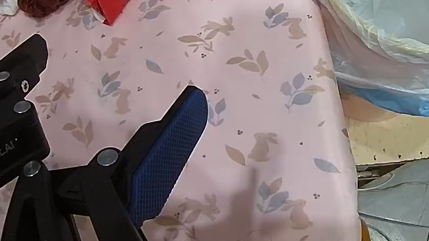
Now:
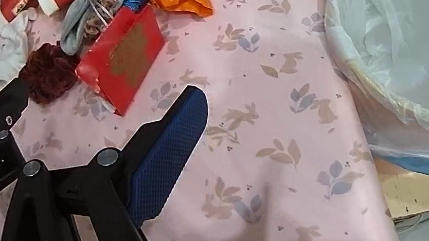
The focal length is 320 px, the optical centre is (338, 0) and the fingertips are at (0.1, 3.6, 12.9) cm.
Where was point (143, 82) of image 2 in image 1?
out of view
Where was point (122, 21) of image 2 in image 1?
out of view
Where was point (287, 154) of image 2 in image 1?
[255, 64]
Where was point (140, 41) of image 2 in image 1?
out of view
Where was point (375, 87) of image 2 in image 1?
[343, 10]
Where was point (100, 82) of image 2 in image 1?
out of view
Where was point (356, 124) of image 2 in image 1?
[323, 43]
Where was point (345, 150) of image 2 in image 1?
[309, 65]
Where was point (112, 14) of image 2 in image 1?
out of view
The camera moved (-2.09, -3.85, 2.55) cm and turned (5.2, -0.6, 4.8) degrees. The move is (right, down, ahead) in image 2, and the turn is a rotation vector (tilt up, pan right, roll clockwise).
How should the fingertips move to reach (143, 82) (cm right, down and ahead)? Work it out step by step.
Match in image 1: out of view, so can't triangulate
Depth by eye ≈ 25.1 cm
Right of the camera ≈ -18.2 cm
Down from the camera ≈ 7.7 cm
From the fingertips = (right, down, depth) - fingertips = (-18.2, 7.7, 25.1) - (0.1, 3.6, 12.9) = (-18.3, 4.1, 12.2) cm
Would closing now pinch that exact spot? no
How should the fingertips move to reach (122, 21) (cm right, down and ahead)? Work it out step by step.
Match in image 1: out of view, so can't triangulate
Depth by eye ≈ 25.7 cm
Right of the camera ≈ -20.9 cm
Down from the camera ≈ 2.1 cm
From the fingertips = (right, down, depth) - fingertips = (-20.9, 2.1, 25.7) - (0.1, 3.6, 12.9) = (-21.0, -1.5, 12.8) cm
Would closing now pinch that exact spot? no
